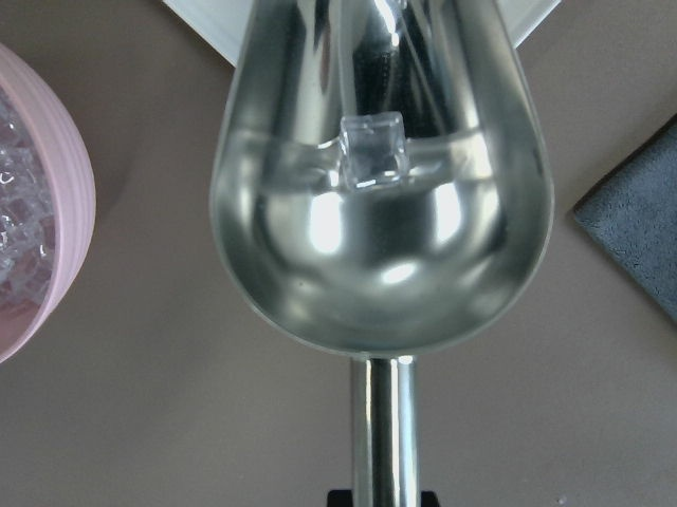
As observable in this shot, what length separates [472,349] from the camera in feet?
1.12

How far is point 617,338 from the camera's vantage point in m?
0.33

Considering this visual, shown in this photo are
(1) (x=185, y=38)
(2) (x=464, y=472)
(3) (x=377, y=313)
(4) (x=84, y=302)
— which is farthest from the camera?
(2) (x=464, y=472)

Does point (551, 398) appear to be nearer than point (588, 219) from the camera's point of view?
No

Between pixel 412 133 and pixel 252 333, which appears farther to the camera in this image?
pixel 252 333

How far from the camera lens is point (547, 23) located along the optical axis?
0.28 metres

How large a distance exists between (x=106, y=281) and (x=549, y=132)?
0.31 metres

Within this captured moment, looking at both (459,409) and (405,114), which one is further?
(459,409)

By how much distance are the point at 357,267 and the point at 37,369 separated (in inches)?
12.99

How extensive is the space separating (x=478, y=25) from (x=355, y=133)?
7.6 centimetres

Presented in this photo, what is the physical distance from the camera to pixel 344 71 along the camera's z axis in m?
0.16

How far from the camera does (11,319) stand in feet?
0.94

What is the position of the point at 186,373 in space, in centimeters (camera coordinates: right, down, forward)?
(-11.2, 8.9, 35.8)

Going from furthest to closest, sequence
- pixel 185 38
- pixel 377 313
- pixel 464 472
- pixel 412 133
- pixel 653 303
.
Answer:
pixel 464 472, pixel 653 303, pixel 185 38, pixel 412 133, pixel 377 313

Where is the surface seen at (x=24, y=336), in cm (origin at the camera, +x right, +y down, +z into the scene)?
(-15.7, 4.2, 24.3)

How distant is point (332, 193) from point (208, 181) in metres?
0.19

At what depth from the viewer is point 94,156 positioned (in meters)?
0.32

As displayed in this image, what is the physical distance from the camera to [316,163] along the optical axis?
0.506 ft

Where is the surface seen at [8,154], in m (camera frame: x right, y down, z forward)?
(-0.182, -0.054, 0.268)

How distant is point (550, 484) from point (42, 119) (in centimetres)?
40.6

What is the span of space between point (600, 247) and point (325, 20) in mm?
241

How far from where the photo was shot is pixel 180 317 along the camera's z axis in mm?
345

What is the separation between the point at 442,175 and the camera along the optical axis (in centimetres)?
15.0
